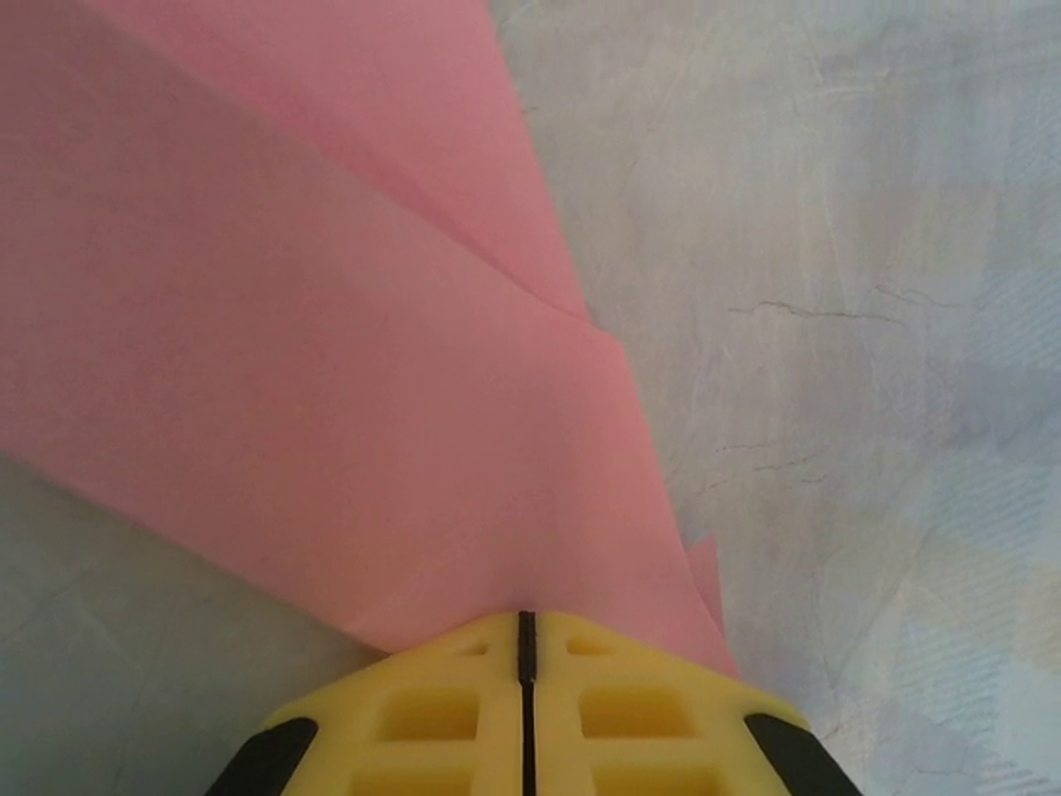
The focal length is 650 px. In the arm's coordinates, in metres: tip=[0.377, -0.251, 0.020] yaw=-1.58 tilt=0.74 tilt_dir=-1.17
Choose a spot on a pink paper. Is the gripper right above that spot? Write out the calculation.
Pink paper: at (299, 364)
Where the gripper would land: (516, 639)
Offset right in the picture: about -0.028 m
Offset up in the picture: about 0.043 m
Picture right, in the arm's axes = (cos(yaw), sin(yaw)) = (cos(-1.58), sin(-1.58)) = (-0.009, -1.000)
Picture up, in the arm's axes = (-sin(yaw), cos(yaw)) = (1.000, -0.009)
Move = offset right * picture right + offset up * picture up = -0.028 * (-0.009, -1.000) + 0.043 * (1.000, -0.009) = (0.043, 0.028) m
Target = tip + move = (0.377, -0.251) + (0.043, 0.028) = (0.420, -0.223) m
Distance to move = sqrt(0.043^2 + 0.028^2) = 0.051 m
Lined up (within 0.02 m)? 0.051 >= 0.02, so no
